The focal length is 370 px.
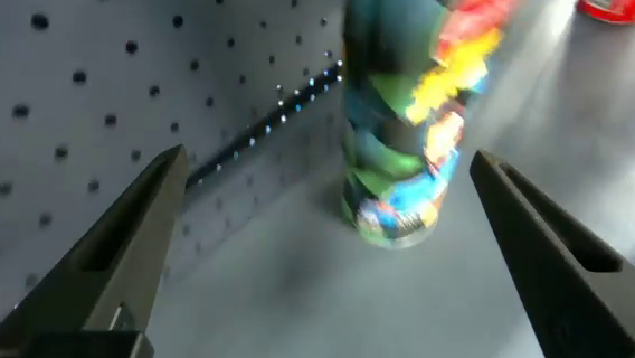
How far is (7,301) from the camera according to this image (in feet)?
0.556

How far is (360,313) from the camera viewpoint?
0.742 feet

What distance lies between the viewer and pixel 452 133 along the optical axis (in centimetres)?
17.6

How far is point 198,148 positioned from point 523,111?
27.7 centimetres

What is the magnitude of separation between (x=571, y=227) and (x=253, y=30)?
16.8 cm

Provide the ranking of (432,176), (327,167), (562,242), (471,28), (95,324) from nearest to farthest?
(95,324)
(562,242)
(471,28)
(432,176)
(327,167)

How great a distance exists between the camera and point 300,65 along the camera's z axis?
235 millimetres

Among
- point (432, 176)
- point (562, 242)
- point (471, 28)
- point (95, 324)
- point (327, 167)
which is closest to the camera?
point (95, 324)

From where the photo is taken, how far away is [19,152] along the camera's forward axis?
0.139m

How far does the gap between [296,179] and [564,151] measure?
21.2 centimetres

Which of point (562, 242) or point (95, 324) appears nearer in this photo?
point (95, 324)

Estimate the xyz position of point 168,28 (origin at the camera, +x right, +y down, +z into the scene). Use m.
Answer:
(-0.066, -0.066, 0.157)

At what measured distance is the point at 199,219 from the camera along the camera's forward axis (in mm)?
221

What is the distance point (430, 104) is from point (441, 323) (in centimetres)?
13.9

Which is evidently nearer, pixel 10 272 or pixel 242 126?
pixel 10 272

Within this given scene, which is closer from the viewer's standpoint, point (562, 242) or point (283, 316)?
point (562, 242)

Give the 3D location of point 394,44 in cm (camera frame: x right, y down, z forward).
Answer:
(2.6, -4.6, 12.5)

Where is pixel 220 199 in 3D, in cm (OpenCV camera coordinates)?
(-6.0, 1.3, 22.5)

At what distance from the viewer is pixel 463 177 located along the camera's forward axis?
11.15 inches

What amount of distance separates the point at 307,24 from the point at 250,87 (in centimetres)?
5.3

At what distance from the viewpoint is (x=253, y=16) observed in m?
0.188

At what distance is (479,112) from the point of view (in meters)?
0.324

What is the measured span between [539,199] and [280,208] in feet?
0.631
